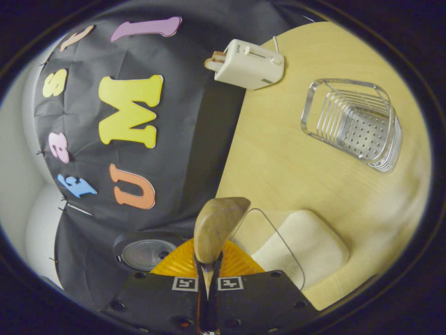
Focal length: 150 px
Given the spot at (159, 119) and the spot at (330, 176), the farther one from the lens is the spot at (159, 119).
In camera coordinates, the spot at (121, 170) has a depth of 70.8 cm.
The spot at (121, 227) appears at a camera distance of 93.4 cm.
